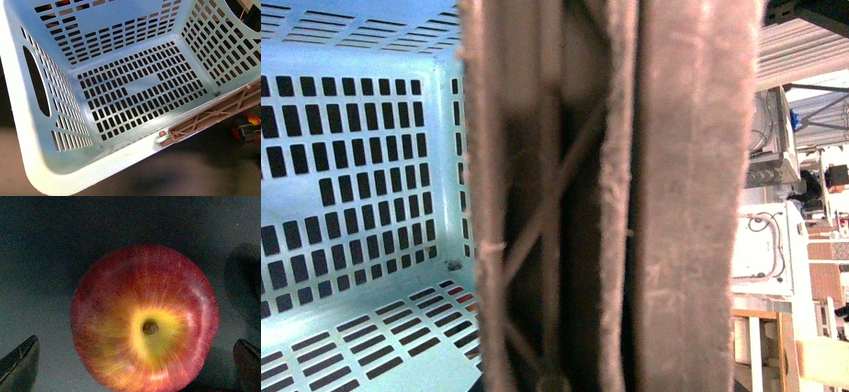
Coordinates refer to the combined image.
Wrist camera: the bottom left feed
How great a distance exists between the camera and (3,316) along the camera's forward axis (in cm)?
14.8

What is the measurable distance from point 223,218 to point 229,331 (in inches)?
3.34

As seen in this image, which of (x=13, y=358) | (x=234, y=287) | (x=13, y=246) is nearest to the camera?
(x=13, y=358)

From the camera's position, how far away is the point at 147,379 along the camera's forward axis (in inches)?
3.99

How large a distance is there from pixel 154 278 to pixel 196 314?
0.025 metres

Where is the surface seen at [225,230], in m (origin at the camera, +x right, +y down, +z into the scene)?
(0.071, -0.047, 0.180)

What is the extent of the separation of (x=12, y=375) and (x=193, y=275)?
81mm

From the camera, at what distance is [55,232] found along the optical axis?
0.154m

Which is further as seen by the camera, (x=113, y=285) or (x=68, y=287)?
(x=68, y=287)

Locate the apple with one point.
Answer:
(144,319)

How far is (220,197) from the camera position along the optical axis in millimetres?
178

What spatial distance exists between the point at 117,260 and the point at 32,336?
0.048 meters

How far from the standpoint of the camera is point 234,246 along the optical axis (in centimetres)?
18.2

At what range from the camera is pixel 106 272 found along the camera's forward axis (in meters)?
0.101

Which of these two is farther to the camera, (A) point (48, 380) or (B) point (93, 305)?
(A) point (48, 380)

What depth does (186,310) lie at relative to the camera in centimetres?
10.3

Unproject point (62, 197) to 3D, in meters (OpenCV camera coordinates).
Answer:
(-0.045, -0.064, 0.154)

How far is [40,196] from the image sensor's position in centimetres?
15.1
